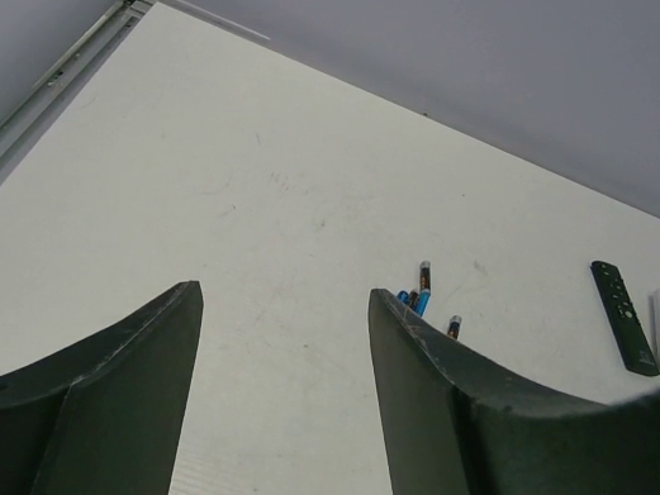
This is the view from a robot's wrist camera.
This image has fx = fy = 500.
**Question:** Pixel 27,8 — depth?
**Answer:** 0.466 m

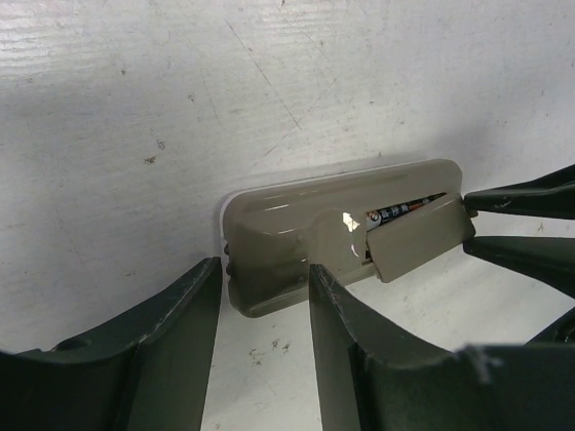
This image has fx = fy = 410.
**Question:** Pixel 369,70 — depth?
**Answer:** 0.179 m

